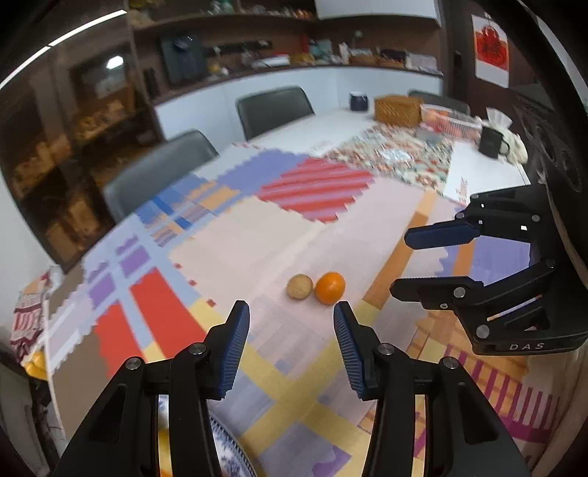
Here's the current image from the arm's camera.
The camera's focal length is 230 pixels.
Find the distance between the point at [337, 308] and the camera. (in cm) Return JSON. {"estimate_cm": 11.2}
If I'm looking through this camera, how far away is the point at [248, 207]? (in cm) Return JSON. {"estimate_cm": 38.9}
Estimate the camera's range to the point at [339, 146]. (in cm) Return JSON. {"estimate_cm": 54.6}
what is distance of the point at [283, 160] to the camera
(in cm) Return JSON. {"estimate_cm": 51.5}
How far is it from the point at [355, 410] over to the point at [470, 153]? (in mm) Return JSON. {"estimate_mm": 740}
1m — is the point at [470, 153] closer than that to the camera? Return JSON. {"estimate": true}
